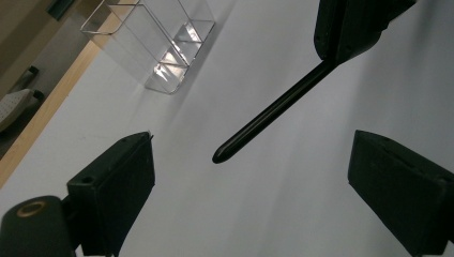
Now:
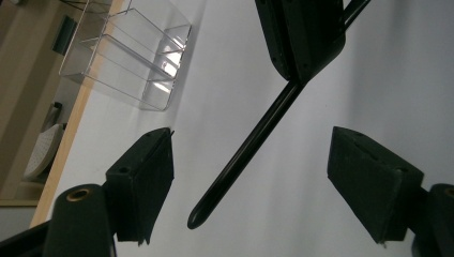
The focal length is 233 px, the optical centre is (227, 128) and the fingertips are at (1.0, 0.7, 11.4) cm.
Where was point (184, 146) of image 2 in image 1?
[186, 132]
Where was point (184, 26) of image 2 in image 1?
[208, 21]
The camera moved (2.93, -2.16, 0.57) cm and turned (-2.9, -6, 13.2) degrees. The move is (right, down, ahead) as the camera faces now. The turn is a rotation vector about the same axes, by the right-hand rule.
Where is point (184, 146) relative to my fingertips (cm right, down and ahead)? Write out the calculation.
Same point in image 1: (186, 132)
Lens distortion: small
Corrected for the turn = (186, 132) rotated by (2.9, 6, -13.2) degrees = (211, 127)
Shift in x = 211 - 184 = 27 px
Pixels from centre = 211 - 227 = -16 px
Depth = (focal length * move right - pixels from centre * move ahead) / shift = (233 * 2.93 - (-16) * 0.57) / 27 = (682.69 - (-9.12)) / 27 = 691.81 / 27 = 25.6 cm
Right of the camera = (x - centre x) * depth / focal length = (184 - 227) * 25.6 / 233 = -4.7 cm
Down from the camera = (y - centre y) * depth / focal length = (146 - 128) * 25.6 / 233 = 2.0 cm
Offset = (right, down, depth) - fingertips = (-4.7, 2.0, 25.6) - (1.0, 0.7, 11.4) = (-5.7, 1.3, 14.2) cm
Would the fingertips close on that exact spot? no
